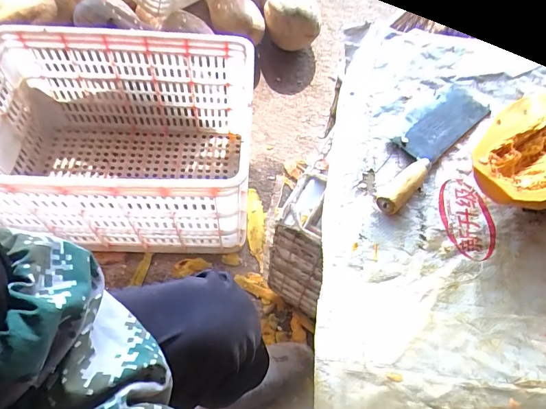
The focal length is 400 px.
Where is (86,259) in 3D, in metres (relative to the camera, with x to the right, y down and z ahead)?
(-0.143, 0.042, 0.306)

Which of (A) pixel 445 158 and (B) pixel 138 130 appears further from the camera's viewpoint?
(B) pixel 138 130

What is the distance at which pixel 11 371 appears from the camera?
0.778 ft

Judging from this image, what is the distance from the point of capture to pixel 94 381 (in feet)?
0.93

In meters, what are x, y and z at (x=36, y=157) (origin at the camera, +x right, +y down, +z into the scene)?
(-0.522, -0.104, 0.880)

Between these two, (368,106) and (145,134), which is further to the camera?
(145,134)

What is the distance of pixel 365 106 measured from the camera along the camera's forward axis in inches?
23.88

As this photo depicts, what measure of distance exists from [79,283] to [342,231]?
316 millimetres

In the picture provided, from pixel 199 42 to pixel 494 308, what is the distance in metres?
0.65

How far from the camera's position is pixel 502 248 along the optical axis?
499 mm

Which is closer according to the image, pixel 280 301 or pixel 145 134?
pixel 280 301

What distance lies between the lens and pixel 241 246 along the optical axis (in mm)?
851

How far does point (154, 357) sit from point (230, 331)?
72mm

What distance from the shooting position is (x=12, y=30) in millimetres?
752

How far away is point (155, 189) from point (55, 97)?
454mm

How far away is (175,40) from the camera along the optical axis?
0.76 m

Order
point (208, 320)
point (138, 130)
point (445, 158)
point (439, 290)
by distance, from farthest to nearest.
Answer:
point (138, 130) > point (445, 158) > point (439, 290) > point (208, 320)

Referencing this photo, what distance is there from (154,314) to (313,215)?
0.25 metres

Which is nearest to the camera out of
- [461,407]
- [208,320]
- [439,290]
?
[208,320]

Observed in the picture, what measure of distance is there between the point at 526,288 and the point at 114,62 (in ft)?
2.60

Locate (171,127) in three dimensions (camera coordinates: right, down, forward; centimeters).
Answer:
(-24.3, -18.5, 95.7)

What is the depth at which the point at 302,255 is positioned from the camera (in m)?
0.58

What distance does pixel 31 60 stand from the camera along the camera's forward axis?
793mm
